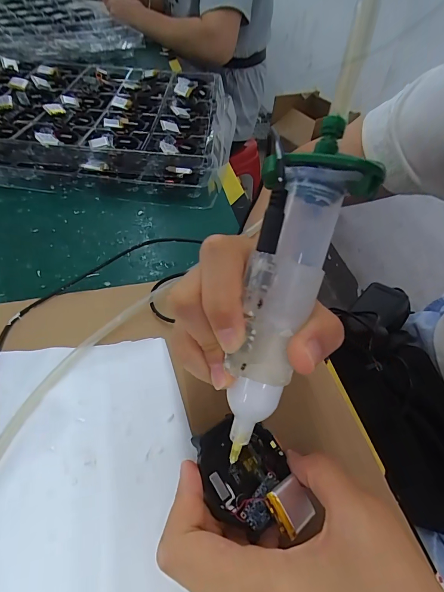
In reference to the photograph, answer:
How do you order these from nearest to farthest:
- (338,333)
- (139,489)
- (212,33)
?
(338,333)
(139,489)
(212,33)

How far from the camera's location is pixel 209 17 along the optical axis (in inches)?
27.76

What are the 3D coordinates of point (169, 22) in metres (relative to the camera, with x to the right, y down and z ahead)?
(-0.123, -0.638, 0.784)

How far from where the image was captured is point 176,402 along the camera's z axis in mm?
211

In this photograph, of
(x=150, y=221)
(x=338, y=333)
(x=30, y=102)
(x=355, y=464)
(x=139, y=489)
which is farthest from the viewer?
(x=30, y=102)

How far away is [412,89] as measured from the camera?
0.806ft

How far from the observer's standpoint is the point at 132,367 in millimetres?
229

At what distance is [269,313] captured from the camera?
0.467 ft

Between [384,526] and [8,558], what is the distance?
0.169 meters

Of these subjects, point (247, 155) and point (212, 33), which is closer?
point (212, 33)

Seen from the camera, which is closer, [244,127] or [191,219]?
[191,219]

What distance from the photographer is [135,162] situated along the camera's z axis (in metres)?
0.373

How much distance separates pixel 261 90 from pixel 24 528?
1109 millimetres

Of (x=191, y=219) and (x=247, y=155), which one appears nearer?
(x=191, y=219)

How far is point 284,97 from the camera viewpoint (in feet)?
5.196

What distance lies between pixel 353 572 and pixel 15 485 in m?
0.168

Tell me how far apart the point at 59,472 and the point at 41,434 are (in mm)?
26

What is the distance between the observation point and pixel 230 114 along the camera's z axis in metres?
0.508

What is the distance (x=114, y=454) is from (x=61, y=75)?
22.28 inches

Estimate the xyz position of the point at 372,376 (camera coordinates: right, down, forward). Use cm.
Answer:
(16.2, 8.7, 36.1)

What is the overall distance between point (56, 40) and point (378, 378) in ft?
2.593

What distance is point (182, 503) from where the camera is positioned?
0.471 ft

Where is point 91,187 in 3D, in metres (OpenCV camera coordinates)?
(-0.146, -0.121, 0.375)
